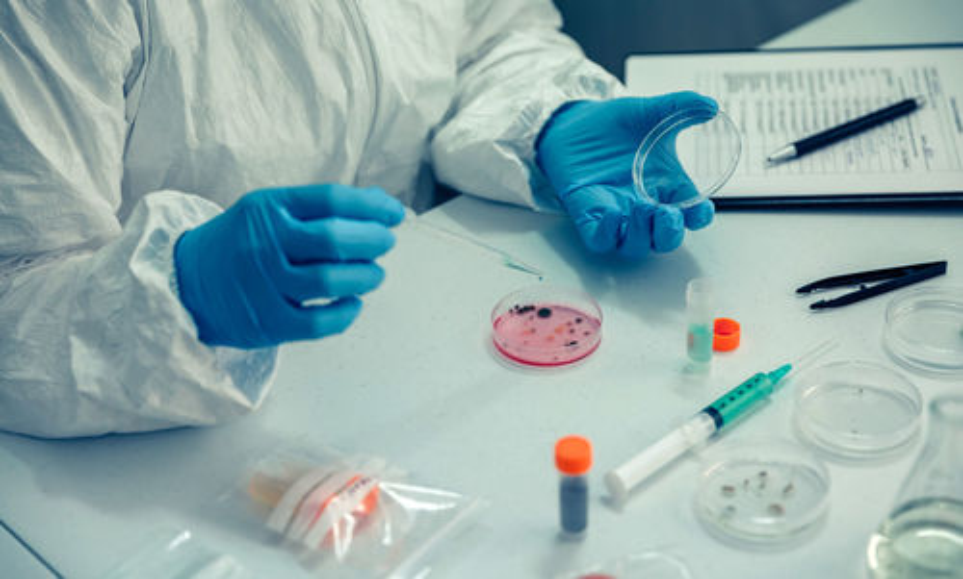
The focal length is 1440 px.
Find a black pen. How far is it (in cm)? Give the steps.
Pixel: (846, 129)
Opposite edges: (769, 160), (925, 100)
Size in the image = √((925 - 769)² + (160 - 100)²) = 167 px
True size ≈ 14.1 cm
Distance = focal length × true size / size in the image = 1440 × 14.1 / 167 = 121.6 cm
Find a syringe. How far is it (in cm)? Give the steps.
Pixel: (703, 424)
Opposite edges: (609, 489), (832, 341)
Size in the image = √((832 - 609)² + (489 - 341)²) = 268 px
True size ≈ 17.7 cm
Distance = focal length × true size / size in the image = 1440 × 17.7 / 268 = 95.1 cm
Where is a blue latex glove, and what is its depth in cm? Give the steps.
Pixel: (286, 264)
Opposite edges: (183, 302), (403, 214)
Size in the image = √((403 - 183)² + (302 - 214)²) = 237 px
True size ≈ 15.7 cm
Distance = focal length × true size / size in the image = 1440 × 15.7 / 237 = 95.4 cm
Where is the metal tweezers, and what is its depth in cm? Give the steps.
Pixel: (871, 289)
Opposite edges: (798, 293), (944, 268)
Size in the image = √((944 - 798)² + (293 - 268)²) = 148 px
True size ≈ 11.2 cm
Distance = focal length × true size / size in the image = 1440 × 11.2 / 148 = 109.0 cm
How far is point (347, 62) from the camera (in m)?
1.202
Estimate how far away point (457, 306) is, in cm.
110.6
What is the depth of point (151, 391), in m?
0.963
